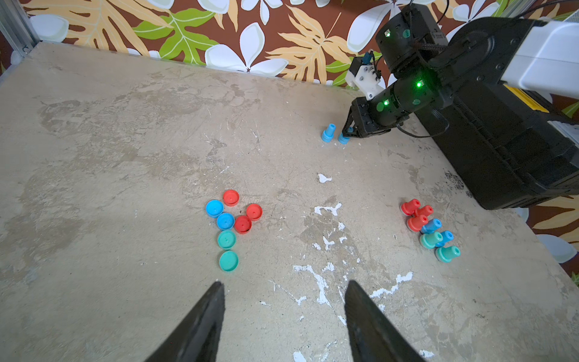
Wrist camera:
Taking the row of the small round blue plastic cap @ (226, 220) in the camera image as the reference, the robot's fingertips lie below it.
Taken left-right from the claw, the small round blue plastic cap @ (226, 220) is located 9.3 cm left.
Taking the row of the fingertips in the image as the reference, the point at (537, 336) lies below it.
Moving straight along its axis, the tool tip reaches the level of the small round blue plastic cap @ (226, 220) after 19.0 cm.
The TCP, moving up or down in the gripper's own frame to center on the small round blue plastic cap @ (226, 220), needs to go 10.9 cm down.
